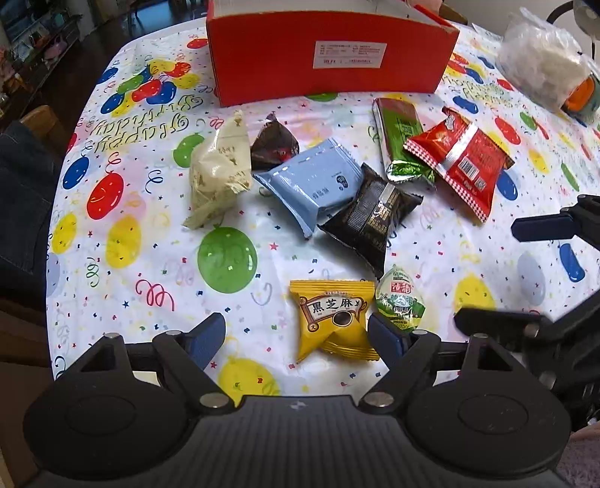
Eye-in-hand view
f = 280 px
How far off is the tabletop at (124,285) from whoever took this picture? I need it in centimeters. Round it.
19 cm
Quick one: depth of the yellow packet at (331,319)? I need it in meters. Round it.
0.16 m
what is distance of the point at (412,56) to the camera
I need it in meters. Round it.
0.25 m
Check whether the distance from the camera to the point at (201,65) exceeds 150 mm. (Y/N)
Y
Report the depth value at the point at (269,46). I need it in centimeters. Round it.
21 cm
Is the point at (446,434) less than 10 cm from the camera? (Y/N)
Y
